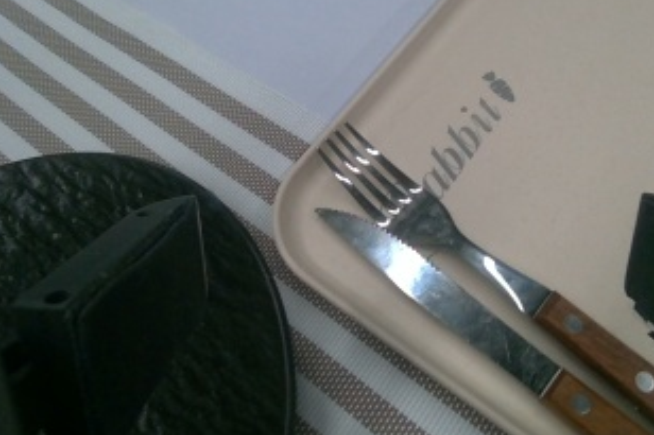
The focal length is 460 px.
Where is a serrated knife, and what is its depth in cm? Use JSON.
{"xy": [568, 397], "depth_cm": 15.0}
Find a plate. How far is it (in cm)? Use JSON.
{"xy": [11, 219], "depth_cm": 19.0}
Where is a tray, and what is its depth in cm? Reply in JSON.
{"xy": [644, 35], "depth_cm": 22.5}
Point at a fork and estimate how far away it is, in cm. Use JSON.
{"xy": [406, 211], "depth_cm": 19.1}
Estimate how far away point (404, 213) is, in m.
0.191
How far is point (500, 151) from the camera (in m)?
0.201
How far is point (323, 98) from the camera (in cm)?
22.6
